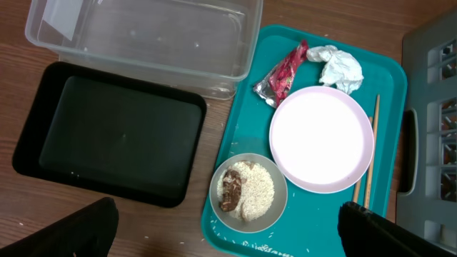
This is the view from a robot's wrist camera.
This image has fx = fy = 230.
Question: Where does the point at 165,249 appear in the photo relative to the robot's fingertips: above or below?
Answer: In the photo, the point at 165,249 is below the robot's fingertips.

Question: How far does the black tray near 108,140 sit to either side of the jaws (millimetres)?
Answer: That's 206 millimetres left.

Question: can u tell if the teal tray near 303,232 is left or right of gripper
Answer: That's right.

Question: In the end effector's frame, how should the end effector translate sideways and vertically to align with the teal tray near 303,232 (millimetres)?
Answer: Go 127 millimetres right and 259 millimetres down.

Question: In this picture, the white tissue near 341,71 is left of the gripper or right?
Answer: My answer: right.

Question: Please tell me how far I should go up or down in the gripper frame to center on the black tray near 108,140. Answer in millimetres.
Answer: It's 118 millimetres down in the gripper's frame.

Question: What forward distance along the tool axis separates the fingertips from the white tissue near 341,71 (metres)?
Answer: Around 0.332 metres forward.

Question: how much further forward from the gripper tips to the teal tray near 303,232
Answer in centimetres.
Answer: 20.5 centimetres more.

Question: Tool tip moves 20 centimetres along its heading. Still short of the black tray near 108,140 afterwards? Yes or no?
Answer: yes

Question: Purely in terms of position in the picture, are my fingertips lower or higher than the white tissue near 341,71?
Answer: The fingertips are lower in the picture.

